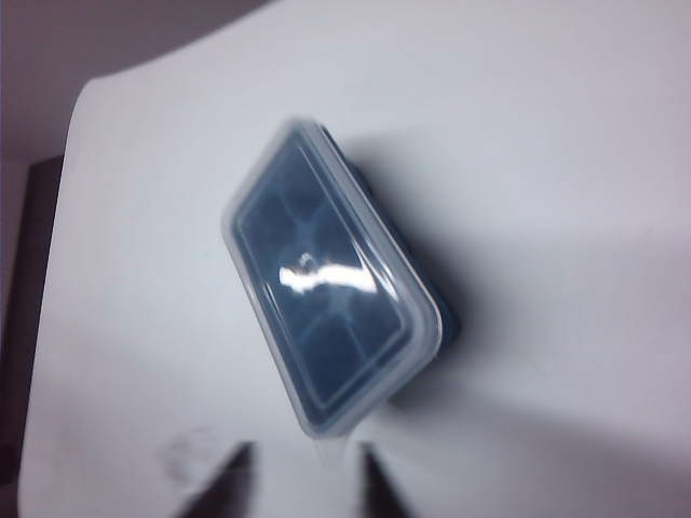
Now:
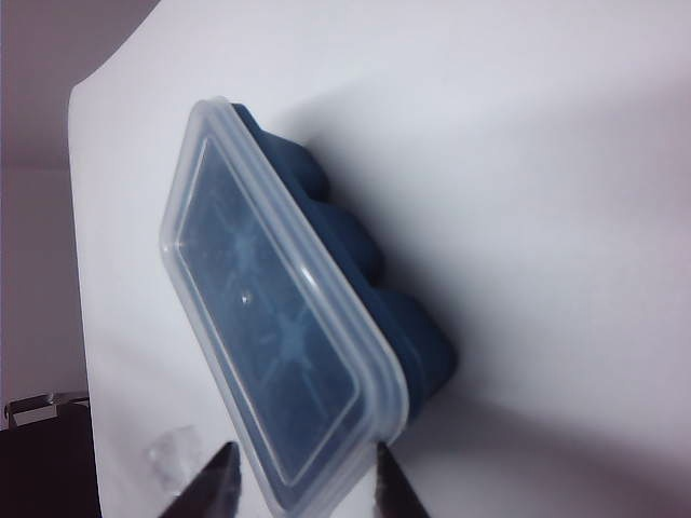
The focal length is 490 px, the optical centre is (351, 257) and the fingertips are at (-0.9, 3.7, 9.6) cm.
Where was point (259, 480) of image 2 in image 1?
[294, 406]
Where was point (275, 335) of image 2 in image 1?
[326, 293]
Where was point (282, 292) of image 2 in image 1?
[337, 262]
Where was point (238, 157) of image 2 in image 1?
[320, 159]
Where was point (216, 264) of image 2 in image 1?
[275, 239]
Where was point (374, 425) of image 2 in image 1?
[413, 353]
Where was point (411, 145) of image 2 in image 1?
[444, 169]
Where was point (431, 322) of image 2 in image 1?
[444, 294]
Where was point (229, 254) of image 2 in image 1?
[289, 231]
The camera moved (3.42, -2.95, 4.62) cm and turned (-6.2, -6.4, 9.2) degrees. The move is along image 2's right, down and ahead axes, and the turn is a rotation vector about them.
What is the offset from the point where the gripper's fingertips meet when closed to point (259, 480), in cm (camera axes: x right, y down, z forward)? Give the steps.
Match in image 1: (294, 406)
Lens distortion: small
Without the rotation = (294, 406) rotated by (6.2, 6.4, -9.2) degrees = (369, 352)
Parallax in y = 352 − 480 = -128 px
Pixels from centre = 352 − 257 = 95 px
Depth = (focal length × move down − pixels from centre × move ahead) / parallax = (490 × (-2.95) − 95 × 4.62) / (-128) = (-1445.5 − 438.9) / (-128) = -1884.4 / (-128) = 14.7 cm
Right of the camera = (x − centre x) × depth / focal length = (259 − 351) × 14.7 / 490 = -2.8 cm
Down from the camera = (y − centre y) × depth / focal length = (480 − 257) × 14.7 / 490 = 6.7 cm
From the fingertips = (right, down, depth) − fingertips = (-2.8, 6.7, 14.7) − (-0.9, 3.7, 9.6) = (-1.9, 3.0, 5.1) cm
Between the fingers? no
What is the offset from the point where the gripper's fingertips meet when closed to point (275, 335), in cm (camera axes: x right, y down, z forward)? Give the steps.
Match in image 1: (326, 293)
Lens distortion: small
Without the rotation = (326, 293) rotated by (6.2, 6.4, -9.2) degrees = (382, 239)
Parallax in x = 382 − 275 = 107 px
Pixels from centre = 382 − 351 = 31 px
Depth = (focal length × move right − pixels from centre × move ahead) / parallax = (490 × 3.42 − 31 × 4.62) / 107 = (1675.8 − 143.22) / 107 = 1532.58 / 107 = 14.3 cm
Right of the camera = (x − centre x) × depth / focal length = (275 − 351) × 14.3 / 490 = -2.2 cm
Down from the camera = (y − centre y) × depth / focal length = (335 − 257) × 14.3 / 490 = 2.3 cm
From the fingertips = (right, down, depth) − fingertips = (-2.2, 2.3, 14.3) − (-0.9, 3.7, 9.6) = (-1.3, -1.4, 4.7) cm
Between the fingers? no
